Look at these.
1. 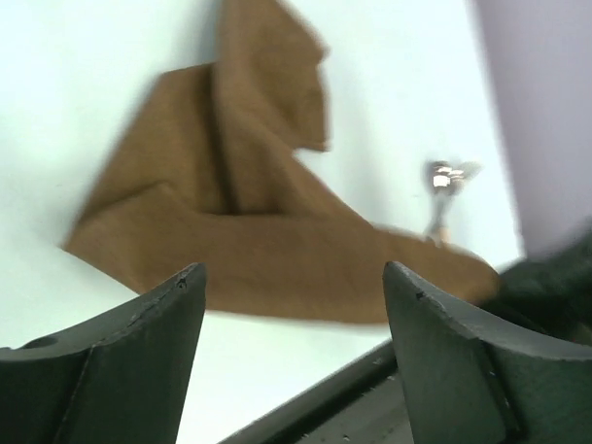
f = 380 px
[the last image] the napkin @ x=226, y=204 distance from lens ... 33.2 cm
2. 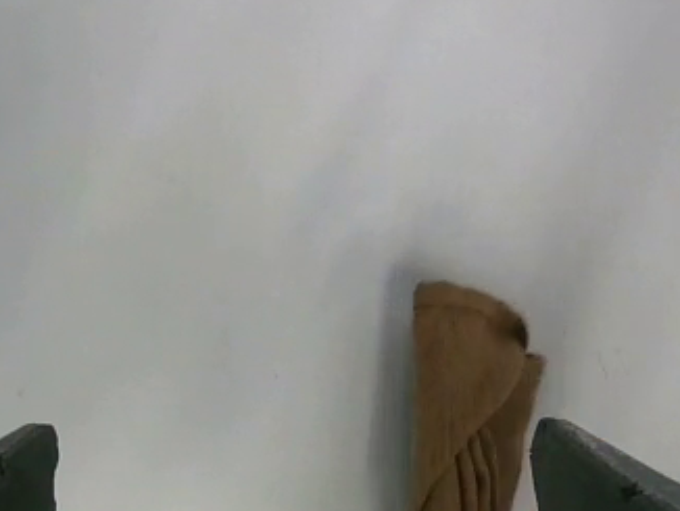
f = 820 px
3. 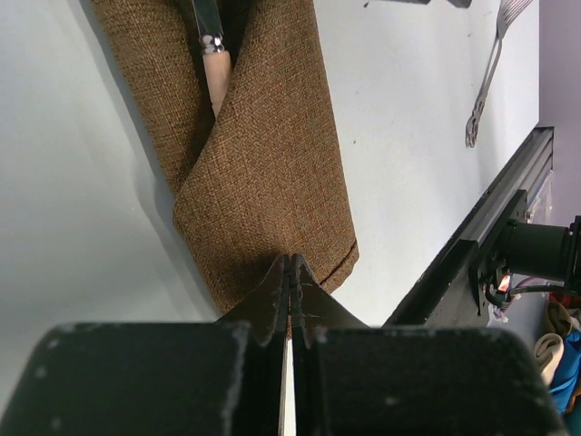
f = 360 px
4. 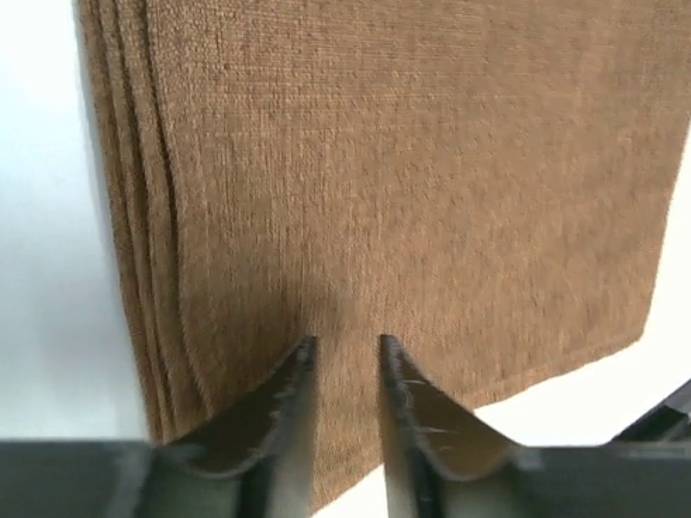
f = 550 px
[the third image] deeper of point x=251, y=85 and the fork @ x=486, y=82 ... the fork @ x=486, y=82
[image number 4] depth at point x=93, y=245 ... 10.7 cm
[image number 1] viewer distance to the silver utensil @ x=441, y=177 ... 54.2 cm
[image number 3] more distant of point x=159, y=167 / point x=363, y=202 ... point x=363, y=202
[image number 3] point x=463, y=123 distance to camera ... 33.0 cm
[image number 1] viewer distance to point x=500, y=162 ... 66.0 cm
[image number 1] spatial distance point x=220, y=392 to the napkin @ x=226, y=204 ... 16.8 cm
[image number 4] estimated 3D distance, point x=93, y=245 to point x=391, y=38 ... 8.4 cm
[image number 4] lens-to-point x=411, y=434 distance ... 8.2 cm
